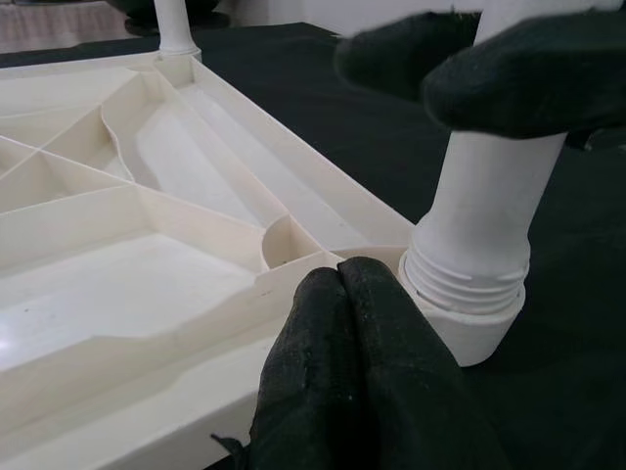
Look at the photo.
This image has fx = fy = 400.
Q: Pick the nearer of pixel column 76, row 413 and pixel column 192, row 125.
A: pixel column 76, row 413
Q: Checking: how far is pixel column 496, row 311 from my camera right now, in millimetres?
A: approximately 152 millimetres
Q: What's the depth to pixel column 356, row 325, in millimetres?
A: approximately 71 millimetres
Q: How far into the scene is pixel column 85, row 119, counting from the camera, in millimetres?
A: approximately 282 millimetres
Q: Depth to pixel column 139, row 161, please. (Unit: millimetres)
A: approximately 292 millimetres
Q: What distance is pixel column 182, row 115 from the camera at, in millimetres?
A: approximately 365 millimetres
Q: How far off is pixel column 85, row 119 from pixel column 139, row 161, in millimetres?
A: approximately 45 millimetres
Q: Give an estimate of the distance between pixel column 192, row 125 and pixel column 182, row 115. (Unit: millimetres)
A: approximately 32 millimetres
